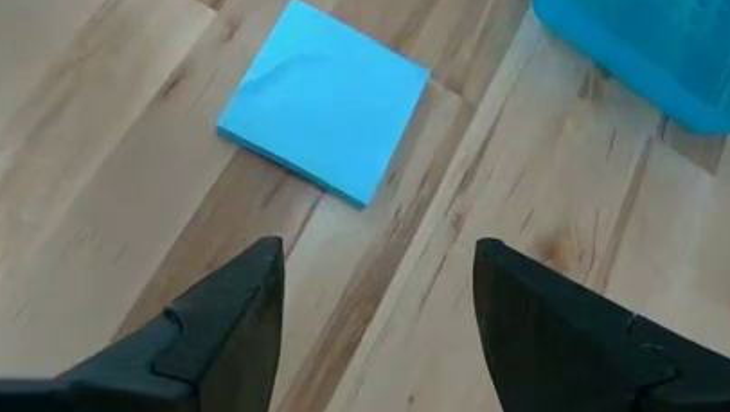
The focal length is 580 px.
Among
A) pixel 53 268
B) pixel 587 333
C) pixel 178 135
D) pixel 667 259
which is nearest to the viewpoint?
pixel 587 333

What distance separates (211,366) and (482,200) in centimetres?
23.6

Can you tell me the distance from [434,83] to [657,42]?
5.56 inches

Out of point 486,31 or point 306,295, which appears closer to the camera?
point 306,295

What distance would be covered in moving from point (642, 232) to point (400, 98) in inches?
5.65

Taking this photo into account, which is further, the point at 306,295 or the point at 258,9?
the point at 258,9

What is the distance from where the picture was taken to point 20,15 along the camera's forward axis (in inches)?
9.70

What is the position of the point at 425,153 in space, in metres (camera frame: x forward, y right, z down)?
(0.283, 0.029, -0.026)

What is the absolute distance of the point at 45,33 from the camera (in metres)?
0.248

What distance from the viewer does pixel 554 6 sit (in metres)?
0.306

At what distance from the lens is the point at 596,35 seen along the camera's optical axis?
305 mm

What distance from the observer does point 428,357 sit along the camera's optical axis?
0.262 metres

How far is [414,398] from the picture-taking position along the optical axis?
0.843 feet

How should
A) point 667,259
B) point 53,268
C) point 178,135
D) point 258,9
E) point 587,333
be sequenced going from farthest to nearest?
point 667,259, point 258,9, point 178,135, point 53,268, point 587,333

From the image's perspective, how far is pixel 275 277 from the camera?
9.1 centimetres

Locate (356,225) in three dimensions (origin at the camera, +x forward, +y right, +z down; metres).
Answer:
(0.266, -0.004, 0.009)

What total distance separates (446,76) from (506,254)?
8.28 inches

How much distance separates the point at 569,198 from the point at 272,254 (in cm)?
23.4

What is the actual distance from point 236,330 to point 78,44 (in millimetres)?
230

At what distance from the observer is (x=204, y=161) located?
254mm

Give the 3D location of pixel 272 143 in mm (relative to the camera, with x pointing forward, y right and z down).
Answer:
(256, -41, -28)

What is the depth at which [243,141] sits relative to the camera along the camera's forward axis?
25.5 centimetres
